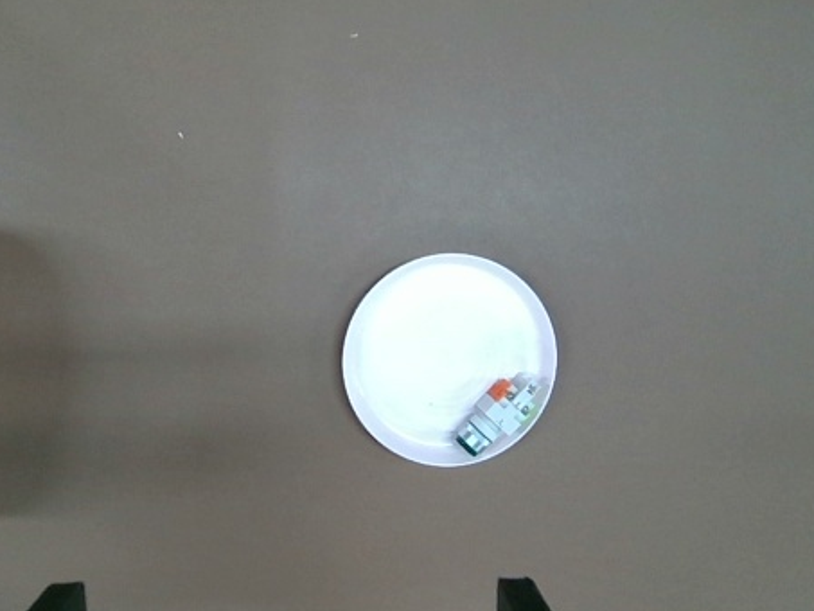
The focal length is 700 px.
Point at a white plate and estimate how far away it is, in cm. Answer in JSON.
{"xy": [451, 324], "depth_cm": 60.6}
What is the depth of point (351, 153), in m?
0.592
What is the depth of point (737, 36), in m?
0.586
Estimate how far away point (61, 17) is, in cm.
57.4
